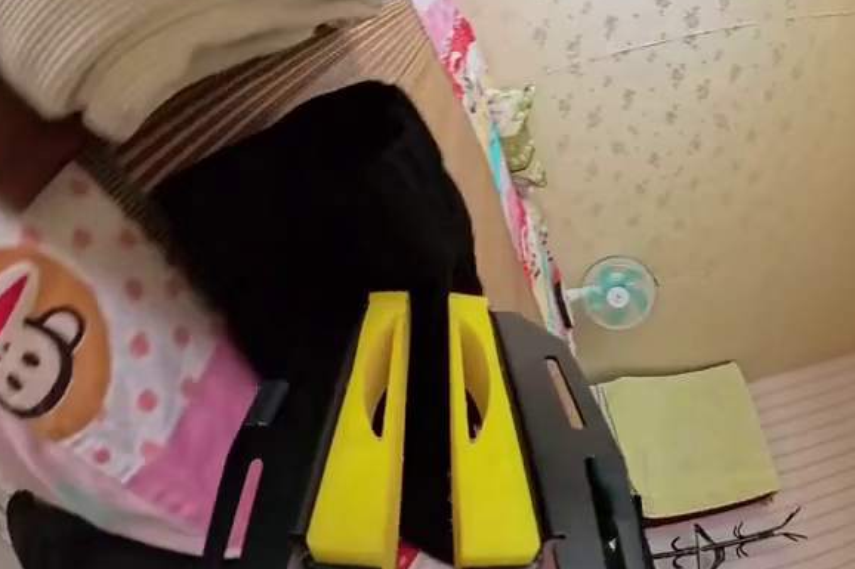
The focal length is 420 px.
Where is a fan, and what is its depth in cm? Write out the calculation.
Location: (619, 290)
Edge pixels: (590, 268), (642, 320)
Span in pixels = sqrt((642 - 590)^2 + (320 - 268)^2) = 74 px
Physical span ≈ 41.8 cm
Distance from the camera = focal length * physical span / span in pixels = 420 * 41.8 / 74 = 237.2 cm
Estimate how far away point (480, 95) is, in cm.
145.7
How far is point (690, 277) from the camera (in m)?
2.500
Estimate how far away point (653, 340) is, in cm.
294.9
